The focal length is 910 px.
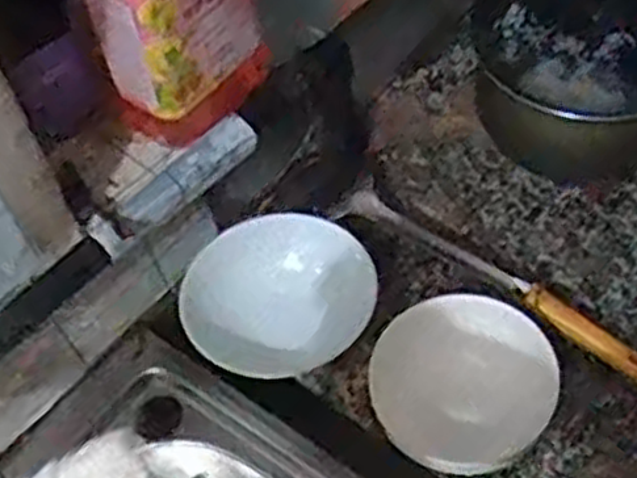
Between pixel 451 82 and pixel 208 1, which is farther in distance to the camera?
pixel 451 82

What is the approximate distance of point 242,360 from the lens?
0.721 metres

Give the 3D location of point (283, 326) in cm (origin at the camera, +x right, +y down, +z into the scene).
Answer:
(-2.7, 6.9, 72.8)

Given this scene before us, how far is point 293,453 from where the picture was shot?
2.311 feet

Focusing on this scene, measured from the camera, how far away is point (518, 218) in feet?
2.642

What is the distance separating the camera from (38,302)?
2.177 feet

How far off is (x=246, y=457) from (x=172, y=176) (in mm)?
224

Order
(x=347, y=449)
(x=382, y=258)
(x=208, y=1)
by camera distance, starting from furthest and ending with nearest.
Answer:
(x=382, y=258) > (x=347, y=449) > (x=208, y=1)

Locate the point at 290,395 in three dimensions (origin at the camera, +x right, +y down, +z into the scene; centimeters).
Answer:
(-2.1, 12.4, 72.6)

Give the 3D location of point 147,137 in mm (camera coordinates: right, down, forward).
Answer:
(-128, -77, 724)

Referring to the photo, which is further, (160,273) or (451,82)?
(451,82)

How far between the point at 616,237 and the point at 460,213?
14.0 centimetres

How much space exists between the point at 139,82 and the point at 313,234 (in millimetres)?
173

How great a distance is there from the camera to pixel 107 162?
719 mm

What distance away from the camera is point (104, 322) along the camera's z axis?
75.7 cm

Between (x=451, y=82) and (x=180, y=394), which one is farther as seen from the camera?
(x=451, y=82)

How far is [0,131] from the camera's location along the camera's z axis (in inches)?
22.61

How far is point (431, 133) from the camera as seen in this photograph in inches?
34.91

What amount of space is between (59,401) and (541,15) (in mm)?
541

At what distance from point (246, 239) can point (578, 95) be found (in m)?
0.341

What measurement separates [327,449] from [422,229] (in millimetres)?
199

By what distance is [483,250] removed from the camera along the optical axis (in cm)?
78.7

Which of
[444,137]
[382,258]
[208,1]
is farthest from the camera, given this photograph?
[444,137]
